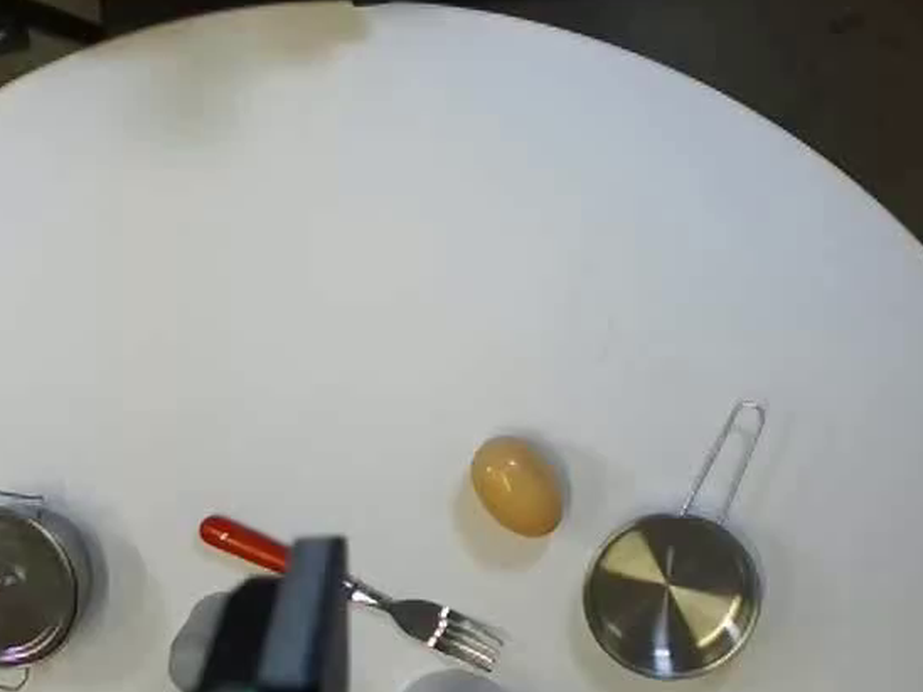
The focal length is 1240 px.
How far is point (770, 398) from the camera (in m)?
0.70
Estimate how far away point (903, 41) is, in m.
1.39
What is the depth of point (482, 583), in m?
0.74
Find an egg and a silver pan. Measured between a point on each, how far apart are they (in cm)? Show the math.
Egg: pixel (516, 485), depth ≈ 67.5 cm
Silver pan: pixel (671, 595), depth ≈ 69.8 cm
Offset across the image ≈ 10.9 cm
Depth offset = 69.8 − 67.5 = 2.3 cm
Straight-line distance = √(offset across the image² + depth offset²) = √(10.9² + 2.3²) = 11.1 cm
